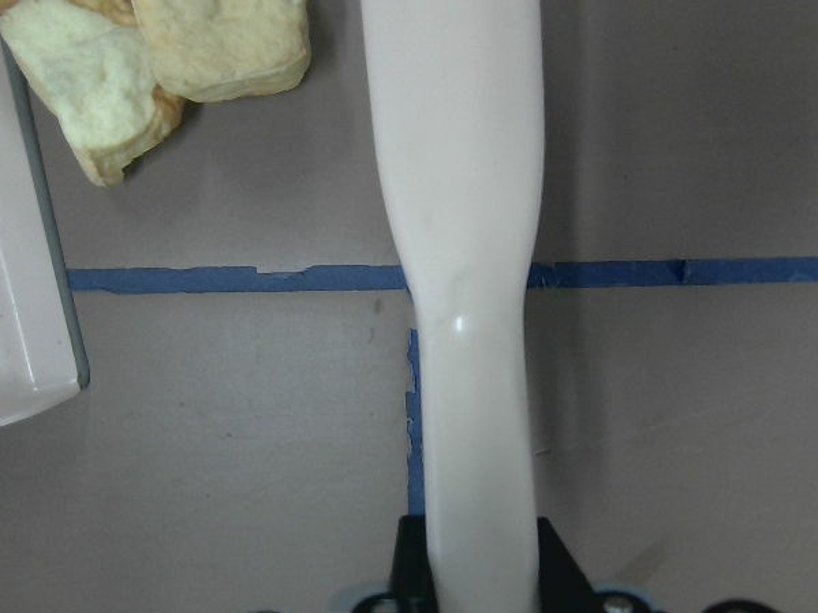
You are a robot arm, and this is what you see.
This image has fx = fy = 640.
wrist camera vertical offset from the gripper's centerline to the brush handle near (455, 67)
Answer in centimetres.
up by 11.4 cm
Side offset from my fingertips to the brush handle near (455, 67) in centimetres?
left by 0.6 cm
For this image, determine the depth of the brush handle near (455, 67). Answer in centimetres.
13.0 cm
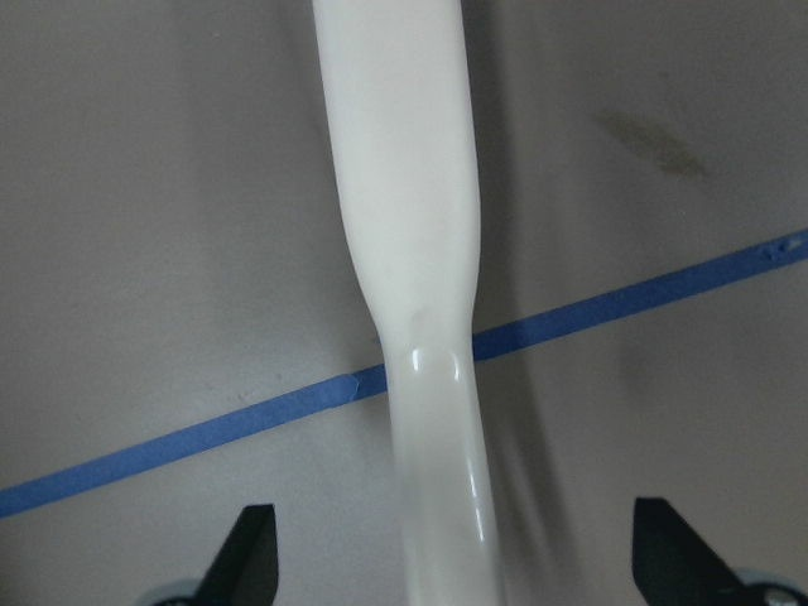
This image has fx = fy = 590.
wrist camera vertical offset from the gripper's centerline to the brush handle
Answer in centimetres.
up by 11.8 cm
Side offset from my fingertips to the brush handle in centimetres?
left by 1.5 cm
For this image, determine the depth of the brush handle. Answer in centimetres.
15.1 cm
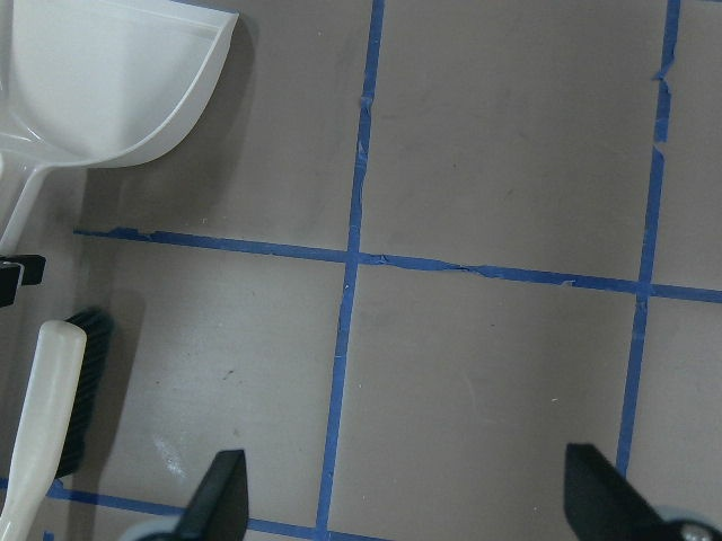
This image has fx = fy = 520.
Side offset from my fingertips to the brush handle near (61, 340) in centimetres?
left by 25.0 cm
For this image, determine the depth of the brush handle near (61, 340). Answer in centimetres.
41.1 cm
